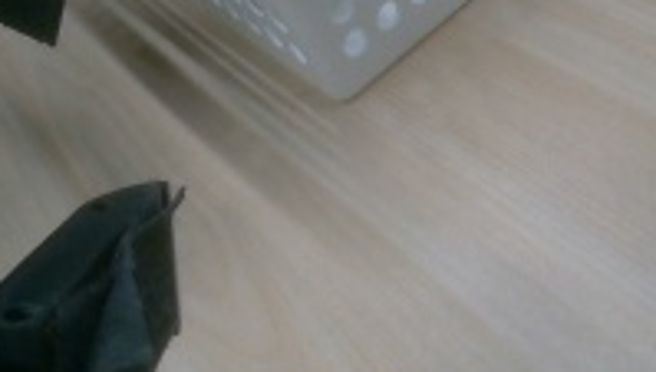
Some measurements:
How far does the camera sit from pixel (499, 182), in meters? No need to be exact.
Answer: Pixel (499, 182) sits about 0.21 m away.
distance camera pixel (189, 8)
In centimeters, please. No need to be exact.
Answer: Looks like 32 cm.
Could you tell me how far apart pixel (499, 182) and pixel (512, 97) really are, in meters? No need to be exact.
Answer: Straight line: 0.03 m.
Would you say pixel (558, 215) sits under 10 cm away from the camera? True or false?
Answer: False
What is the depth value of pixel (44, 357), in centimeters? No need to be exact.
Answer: Roughly 6 cm.
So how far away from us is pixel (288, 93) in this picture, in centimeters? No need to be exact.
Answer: Depth: 27 cm.
